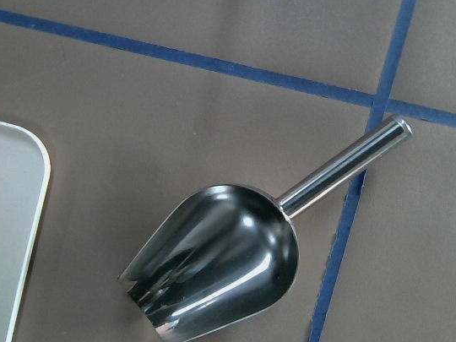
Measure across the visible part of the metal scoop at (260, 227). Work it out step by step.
Real size ≈ 23.8 cm
Opposite edges: (146, 314), (402, 120)
Apparent size = √((402 − 146)² + (314 − 120)²) = 321 px
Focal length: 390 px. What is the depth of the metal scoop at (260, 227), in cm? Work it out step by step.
Depth = focal length × real size ÷ apparent size = 390 × 23.8 ÷ 321 = 28.9 cm
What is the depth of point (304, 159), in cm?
30.7
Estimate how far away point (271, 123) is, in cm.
30.9
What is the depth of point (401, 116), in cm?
29.8
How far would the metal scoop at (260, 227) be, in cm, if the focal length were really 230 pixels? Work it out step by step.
Depth = focal length × real size ÷ apparent size = 230 × 23.8 ÷ 321 = 17.1 cm
